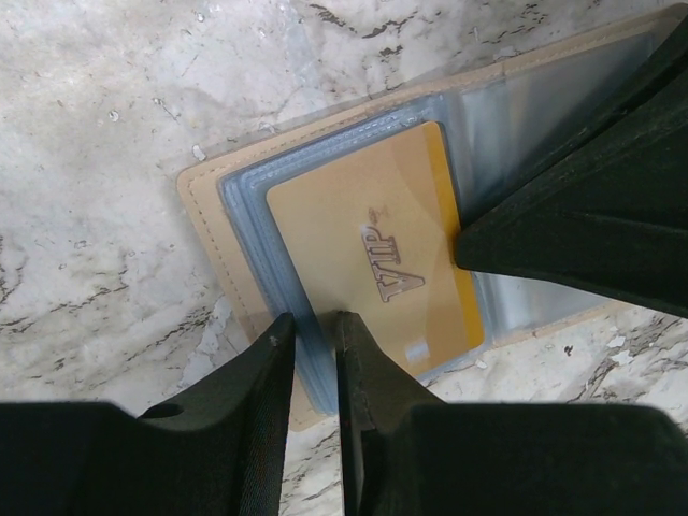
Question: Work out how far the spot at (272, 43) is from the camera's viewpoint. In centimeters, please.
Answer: 12.9

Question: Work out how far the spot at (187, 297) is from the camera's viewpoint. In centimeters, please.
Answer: 14.8

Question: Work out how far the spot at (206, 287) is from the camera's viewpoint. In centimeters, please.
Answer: 14.8

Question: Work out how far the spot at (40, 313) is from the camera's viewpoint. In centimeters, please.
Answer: 13.7

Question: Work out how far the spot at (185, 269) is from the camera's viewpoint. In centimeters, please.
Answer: 14.4

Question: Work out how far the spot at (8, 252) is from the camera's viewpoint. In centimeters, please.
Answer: 12.9

